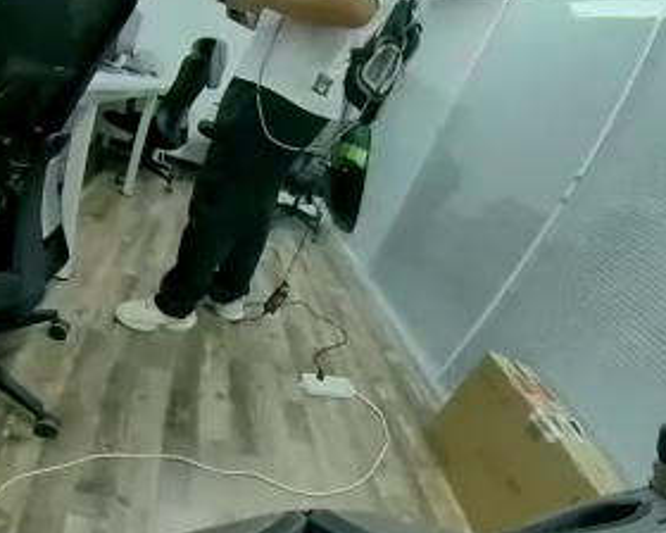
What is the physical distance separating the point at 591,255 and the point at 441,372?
2.961 feet

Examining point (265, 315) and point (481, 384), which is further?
point (265, 315)

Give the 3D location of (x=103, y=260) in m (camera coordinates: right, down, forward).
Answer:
(-1.007, -0.061, 1.417)

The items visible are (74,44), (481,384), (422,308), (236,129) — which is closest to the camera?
(74,44)

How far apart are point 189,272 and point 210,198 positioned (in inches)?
10.66

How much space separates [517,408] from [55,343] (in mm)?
1503

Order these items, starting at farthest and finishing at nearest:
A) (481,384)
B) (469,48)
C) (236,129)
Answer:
(469,48) → (481,384) → (236,129)

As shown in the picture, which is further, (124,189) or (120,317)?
(124,189)

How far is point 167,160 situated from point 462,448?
3.123 meters

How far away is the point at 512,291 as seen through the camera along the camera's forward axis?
1.566 meters

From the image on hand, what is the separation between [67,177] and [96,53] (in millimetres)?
599

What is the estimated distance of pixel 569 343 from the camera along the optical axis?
1246 mm

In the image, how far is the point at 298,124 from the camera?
1.058 metres

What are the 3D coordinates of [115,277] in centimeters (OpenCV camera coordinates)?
(-90.9, 1.6, 135.7)

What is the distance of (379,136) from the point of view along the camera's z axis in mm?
3205

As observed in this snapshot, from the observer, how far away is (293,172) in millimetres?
2805

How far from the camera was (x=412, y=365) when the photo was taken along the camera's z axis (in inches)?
73.91

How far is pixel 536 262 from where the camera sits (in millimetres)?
1498

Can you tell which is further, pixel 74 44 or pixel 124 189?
pixel 124 189

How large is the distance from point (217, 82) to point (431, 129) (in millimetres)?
1520

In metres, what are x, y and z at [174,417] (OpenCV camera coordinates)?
(-0.456, 0.425, 0.903)

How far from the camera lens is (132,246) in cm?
164.2

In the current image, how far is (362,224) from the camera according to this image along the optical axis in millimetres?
3028
